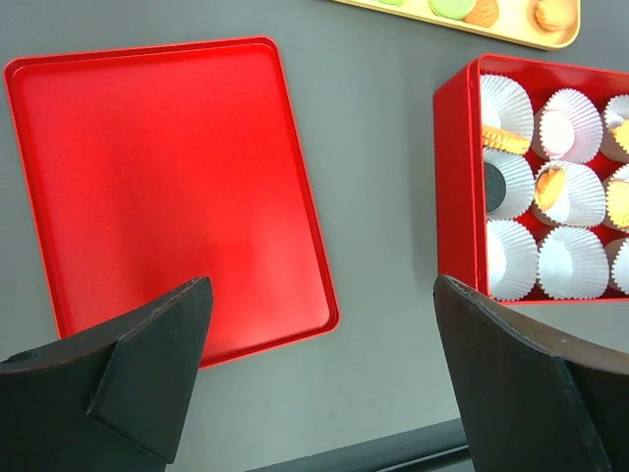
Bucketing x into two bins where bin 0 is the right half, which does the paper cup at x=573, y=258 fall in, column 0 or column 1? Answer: Column 0.
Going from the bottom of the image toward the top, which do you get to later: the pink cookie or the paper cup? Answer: The pink cookie.
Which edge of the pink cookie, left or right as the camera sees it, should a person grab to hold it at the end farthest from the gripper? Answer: Right.
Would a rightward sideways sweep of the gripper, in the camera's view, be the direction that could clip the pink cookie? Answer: Yes.
